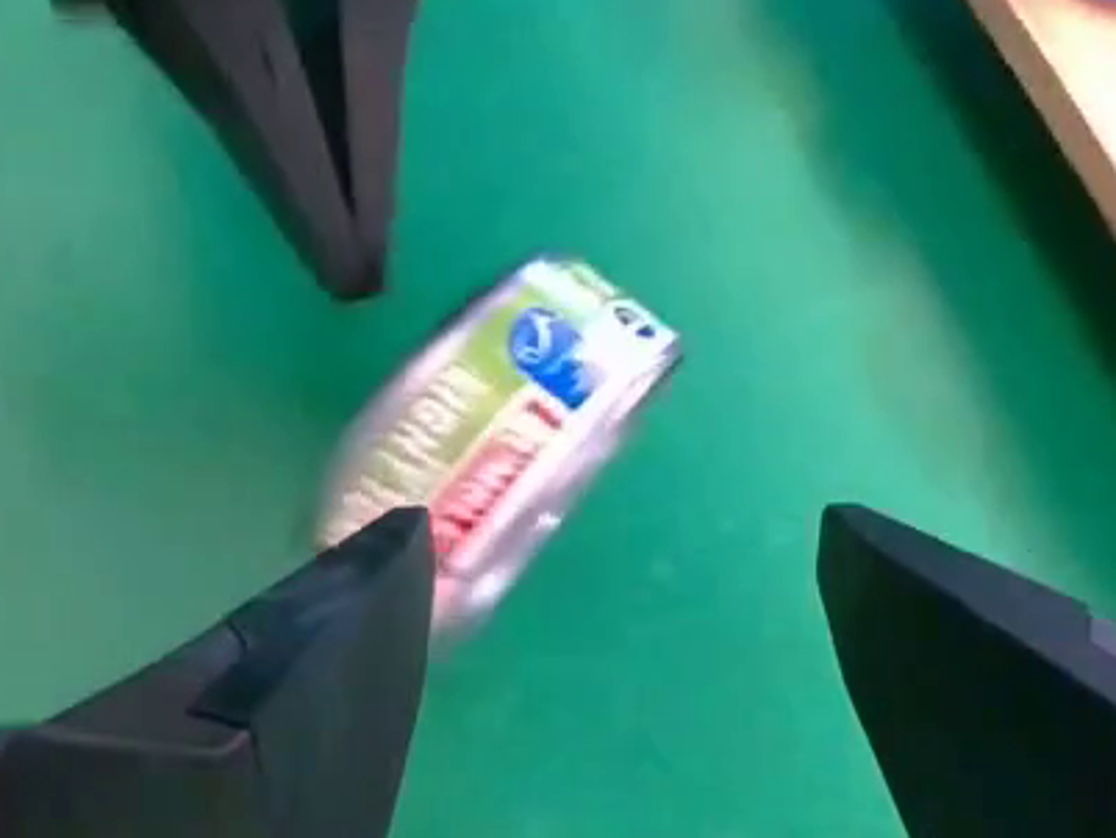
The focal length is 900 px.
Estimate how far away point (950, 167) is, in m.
0.307
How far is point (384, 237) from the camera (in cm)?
17.1
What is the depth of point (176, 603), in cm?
19.9
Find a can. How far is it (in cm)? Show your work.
Position in the image: (478, 442)
Edge pixels: (406, 368), (572, 497)
Apparent size = √((572 − 406)² + (497 − 368)²) = 210 px
Actual size ≈ 3.4 cm
Distance from the camera = focal length × actual size ÷ apparent size = 900 × 3.4 ÷ 210 = 14.6 cm
